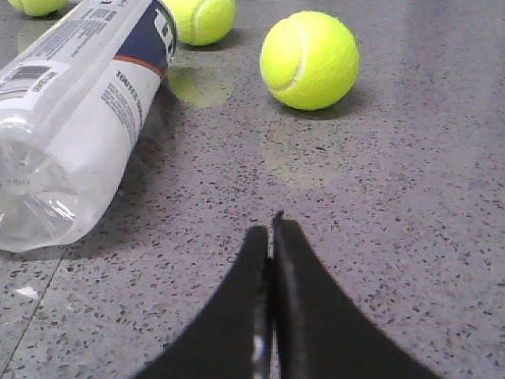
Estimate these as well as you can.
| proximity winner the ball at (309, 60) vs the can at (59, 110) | The can. |
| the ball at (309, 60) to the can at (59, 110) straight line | 6 in. |
